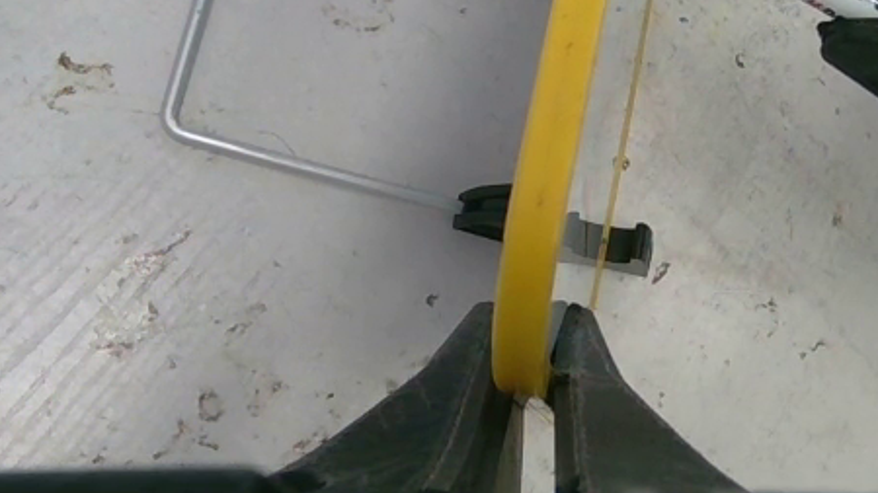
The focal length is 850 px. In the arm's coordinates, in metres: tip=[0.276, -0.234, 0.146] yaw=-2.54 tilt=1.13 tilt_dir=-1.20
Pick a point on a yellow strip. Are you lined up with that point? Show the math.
Yellow strip: pixel (547, 158)
Where the gripper would land, going straight down: (360, 353)
Offset right in the image ≈ -0.024 m (measured in the arm's xy plane; from this camera angle, the point appears right of the landing spot)
Offset up in the image ≈ 0.013 m
Image right, in the arm's axes = (cos(yaw), sin(yaw)) = (cos(-2.54), sin(-2.54)) = (-0.824, -0.566)
Image up, in the arm's axes = (-sin(yaw), cos(yaw)) = (0.566, -0.824)
Move = offset right * image right + offset up * image up = -0.024 * (-0.824, -0.566) + 0.013 * (0.566, -0.824) = (0.027, 0.003) m
New position = tip + move = (0.276, -0.234) + (0.027, 0.003) = (0.303, -0.231) m
Distance to move = sqrt(0.027^2 + 0.003^2) = 0.027 m
Lined up (within 0.02 m)? 0.027 >= 0.02, so no
